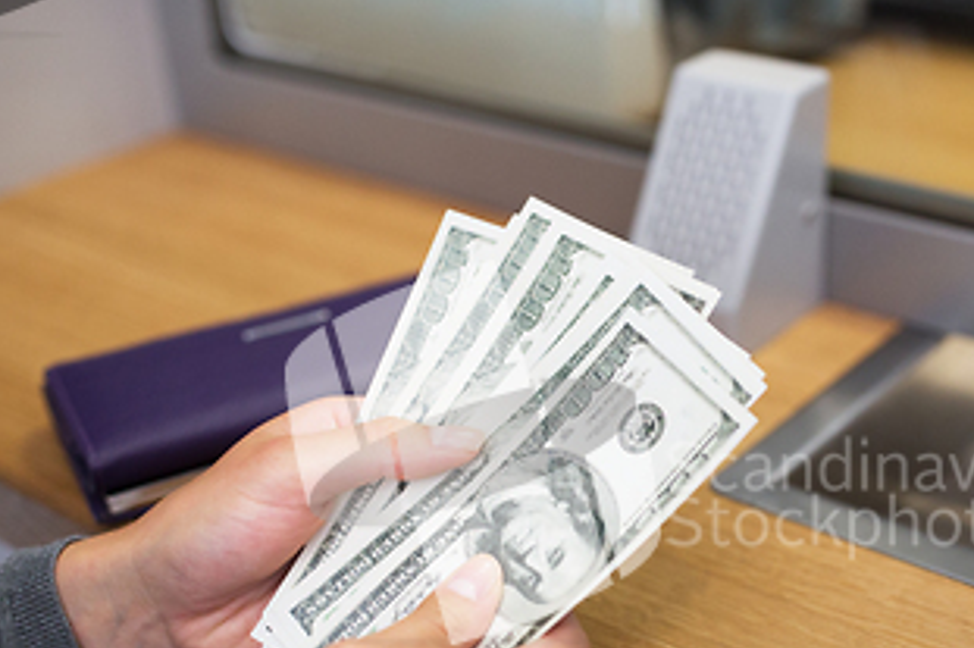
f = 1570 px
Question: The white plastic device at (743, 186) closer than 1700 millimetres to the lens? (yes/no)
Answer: Yes

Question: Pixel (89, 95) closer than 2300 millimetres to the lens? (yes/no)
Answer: Yes

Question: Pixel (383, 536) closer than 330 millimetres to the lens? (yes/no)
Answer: No

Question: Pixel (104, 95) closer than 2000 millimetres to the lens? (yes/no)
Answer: Yes

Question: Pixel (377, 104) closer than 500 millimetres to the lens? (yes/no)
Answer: No

